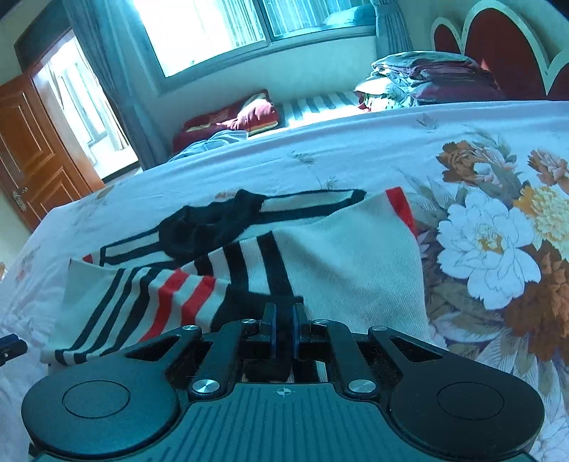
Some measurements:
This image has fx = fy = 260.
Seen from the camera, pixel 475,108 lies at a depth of 37 cm.
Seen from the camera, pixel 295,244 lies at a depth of 26 cm.
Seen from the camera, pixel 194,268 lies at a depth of 28 cm.
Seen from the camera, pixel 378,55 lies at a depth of 138 cm.
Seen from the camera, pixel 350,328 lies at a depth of 19 cm.
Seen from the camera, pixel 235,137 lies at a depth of 94 cm.
